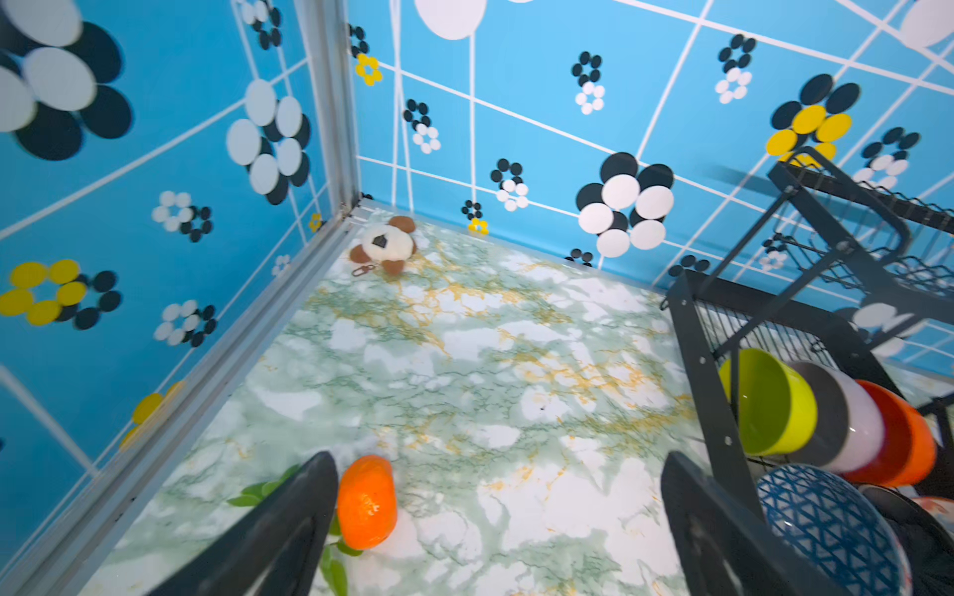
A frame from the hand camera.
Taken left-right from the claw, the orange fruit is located 10.0 cm to the left.
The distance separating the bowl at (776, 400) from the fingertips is 42.9 cm.
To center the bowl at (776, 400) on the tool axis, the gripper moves 31.8 cm to the right and 19.3 cm down.
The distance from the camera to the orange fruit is 26.4 cm.
